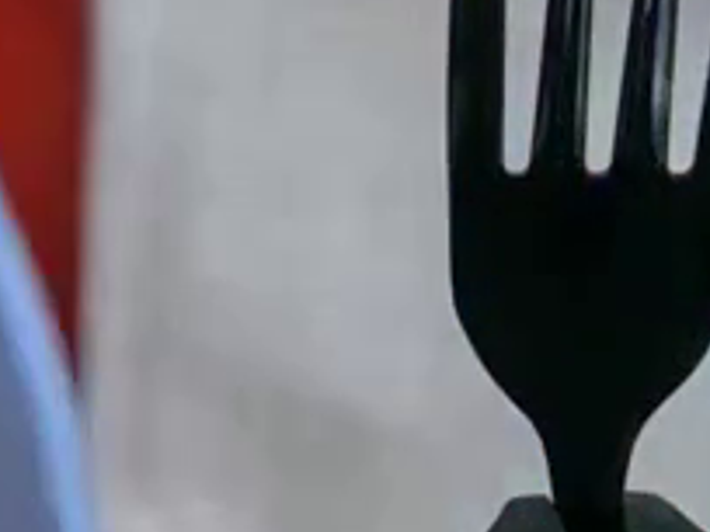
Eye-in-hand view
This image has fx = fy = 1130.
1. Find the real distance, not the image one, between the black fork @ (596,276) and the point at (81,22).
Just about 3.3 inches.
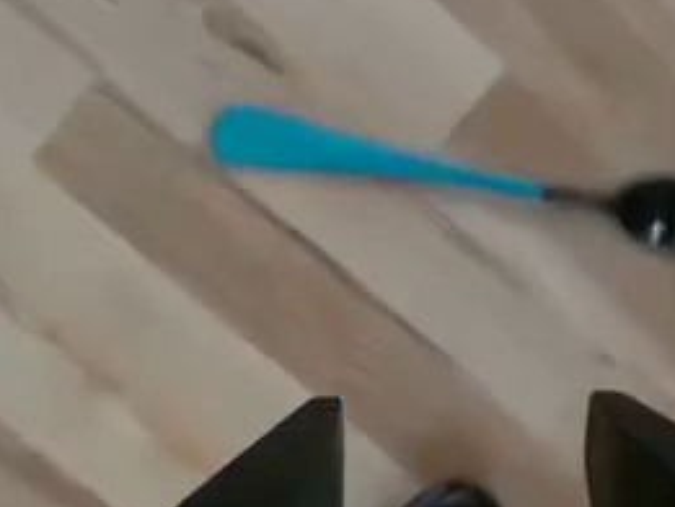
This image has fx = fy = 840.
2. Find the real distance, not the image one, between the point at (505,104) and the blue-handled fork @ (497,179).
Just about 1.0 inches.
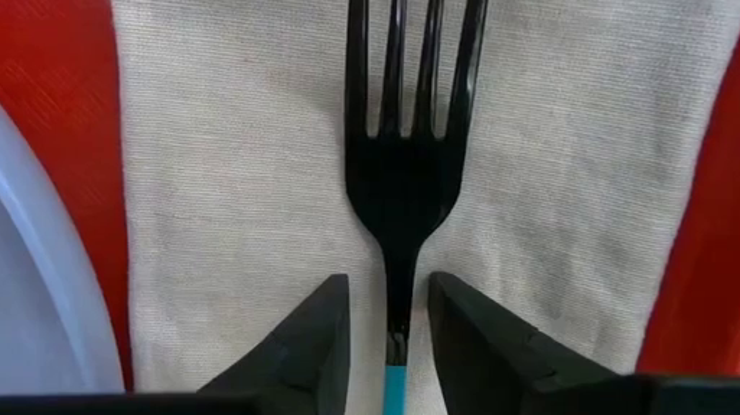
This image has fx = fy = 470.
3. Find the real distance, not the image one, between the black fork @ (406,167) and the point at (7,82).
Just about 3.8 inches.
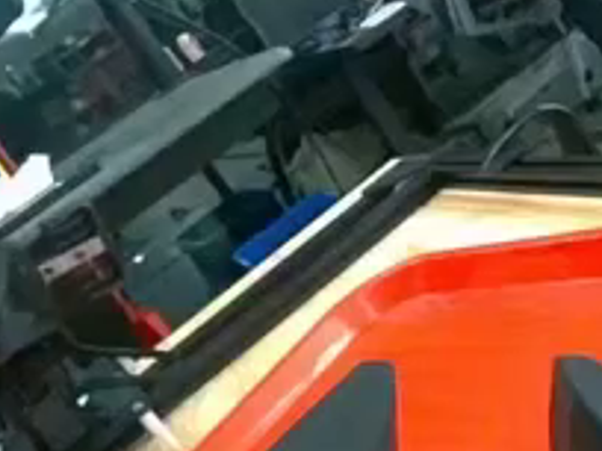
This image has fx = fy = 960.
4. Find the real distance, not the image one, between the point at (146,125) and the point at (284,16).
Just about 89.5 inches.
